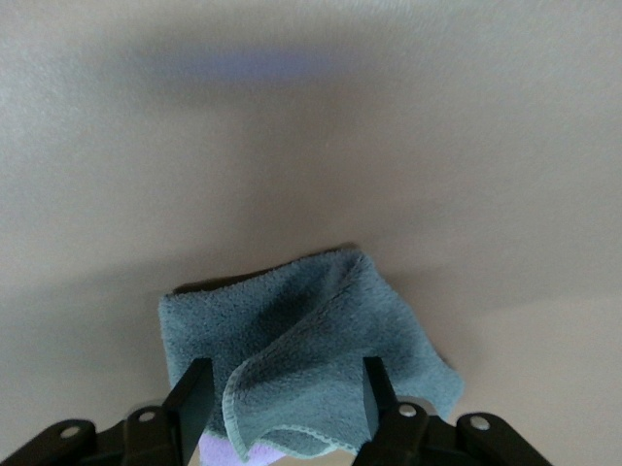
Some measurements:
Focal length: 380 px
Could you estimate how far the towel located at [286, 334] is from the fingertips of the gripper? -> 1.7cm
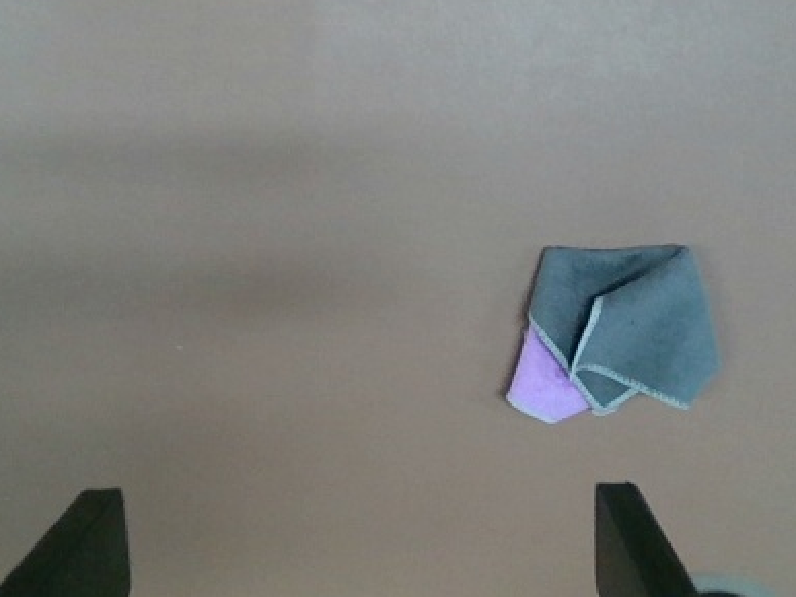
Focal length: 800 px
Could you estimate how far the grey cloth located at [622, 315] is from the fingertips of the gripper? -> 42.7cm
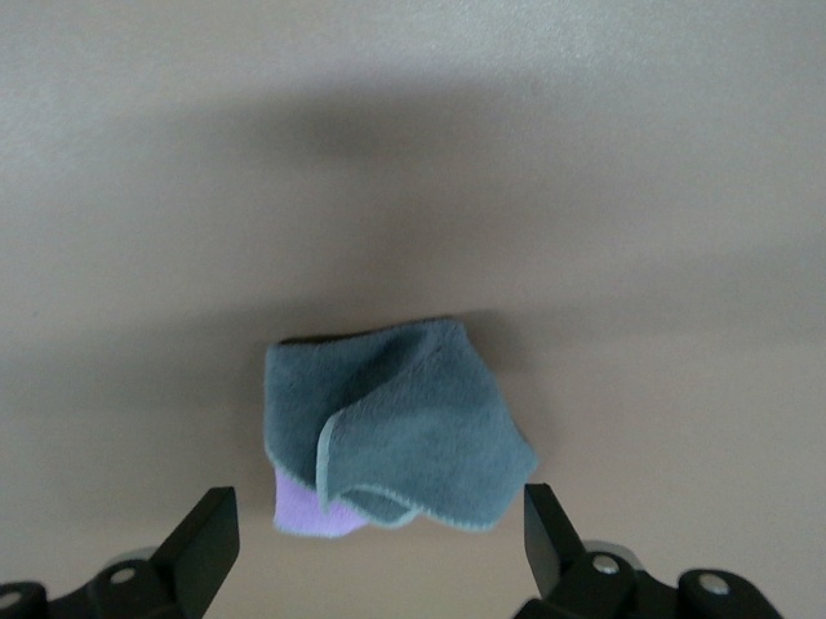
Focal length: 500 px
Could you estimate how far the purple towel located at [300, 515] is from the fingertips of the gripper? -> 15.6cm
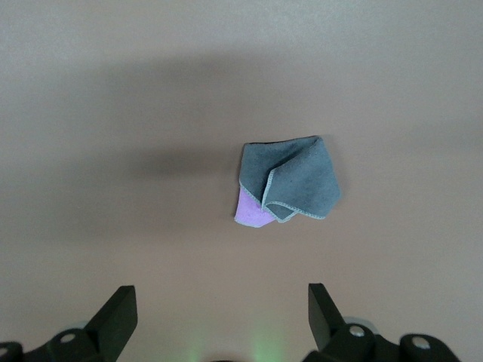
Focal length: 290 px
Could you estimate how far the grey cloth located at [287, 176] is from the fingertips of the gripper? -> 24.8cm
